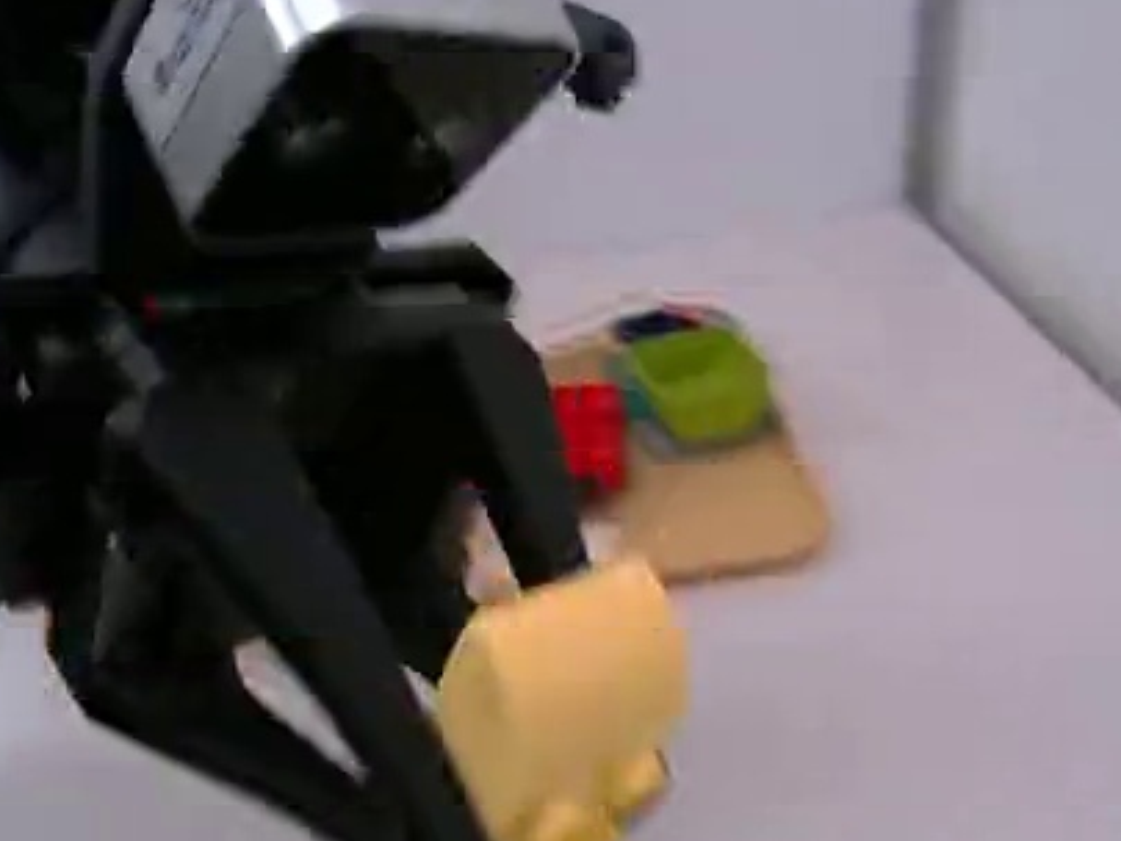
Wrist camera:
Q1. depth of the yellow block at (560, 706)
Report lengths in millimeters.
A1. approximately 139 mm

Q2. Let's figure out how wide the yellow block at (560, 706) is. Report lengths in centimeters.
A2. approximately 3.3 cm

